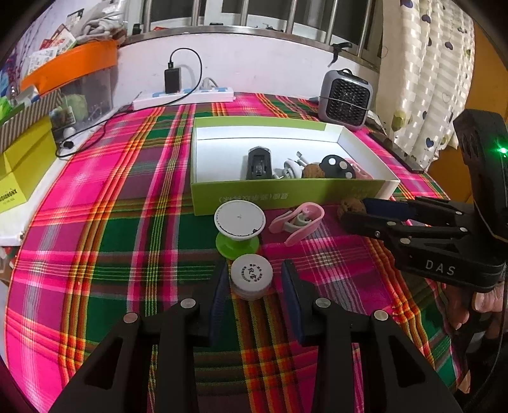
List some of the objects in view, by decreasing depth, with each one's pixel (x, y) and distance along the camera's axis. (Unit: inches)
- white power strip: [222, 94], 15.8 in
- black power adapter: [172, 75], 13.8 in
- gray fan heater: [345, 98], 13.3 in
- black plastic device: [404, 158], 13.2 in
- green and white box: [220, 146], 9.8 in
- black polka dot object: [333, 166], 8.5 in
- black plastic device: [259, 165], 7.5 in
- pink clip: [301, 222], 6.2 in
- white round bottle cap: [238, 220], 5.0 in
- green and white stand: [239, 223], 5.0 in
- white round bottle cap: [251, 275], 4.6 in

